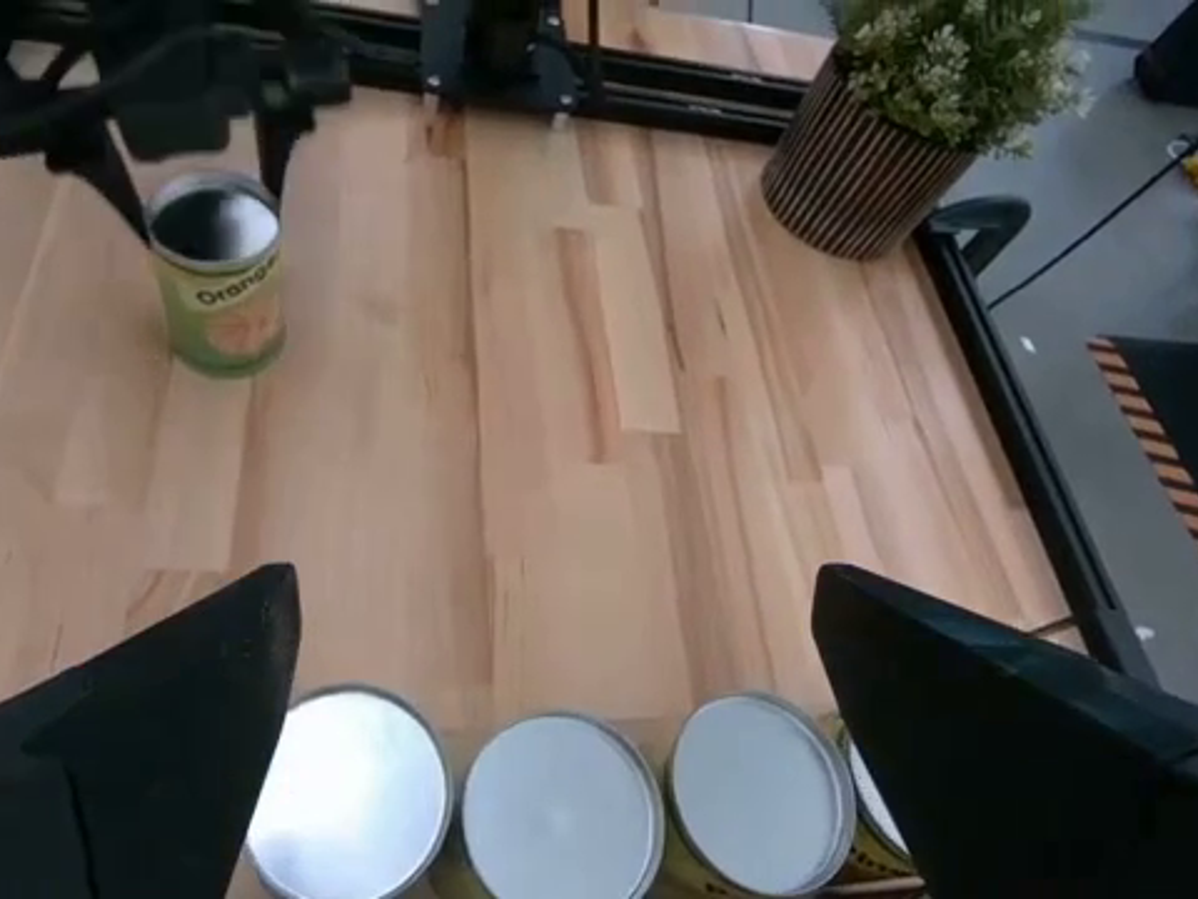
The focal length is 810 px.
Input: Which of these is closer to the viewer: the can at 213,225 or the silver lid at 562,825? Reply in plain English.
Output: Of the can at 213,225 and the silver lid at 562,825, nearest the camera position is the silver lid.
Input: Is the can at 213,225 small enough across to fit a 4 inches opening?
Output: yes
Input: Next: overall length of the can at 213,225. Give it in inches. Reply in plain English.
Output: Taking its longest dimension, the can at 213,225 measures about 4.6 inches.
